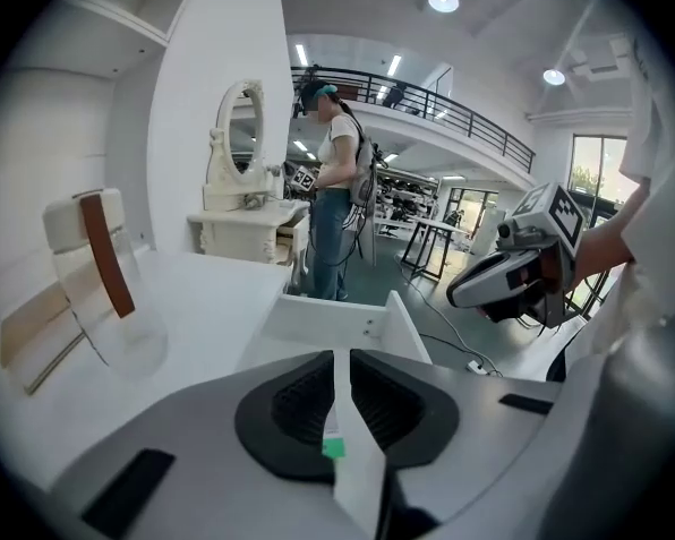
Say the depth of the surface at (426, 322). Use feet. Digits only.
4.6

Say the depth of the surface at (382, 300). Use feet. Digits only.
5.3

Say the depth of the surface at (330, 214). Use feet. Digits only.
3.1

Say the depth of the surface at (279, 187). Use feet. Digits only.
4.9

